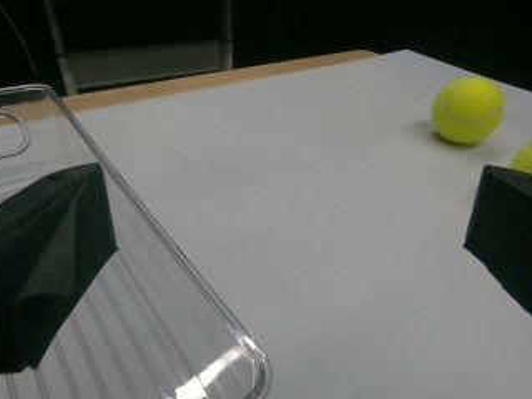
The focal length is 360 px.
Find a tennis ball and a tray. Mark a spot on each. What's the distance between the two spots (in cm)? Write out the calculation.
Tennis ball: at (469, 103), depth: about 34.2 cm
Tray: at (153, 341), depth: about 18.0 cm
Gap in the image plane: about 29.5 cm
Depth gap = 34.2 - 18.0 = 16.2 cm
Total distance = sqrt(gap in the image plane^2 + depth gap^2) = sqrt(29.5^2 + 16.2^2) = 33.7 cm
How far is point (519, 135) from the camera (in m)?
0.414
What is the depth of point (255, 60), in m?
1.758
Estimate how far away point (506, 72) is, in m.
0.760
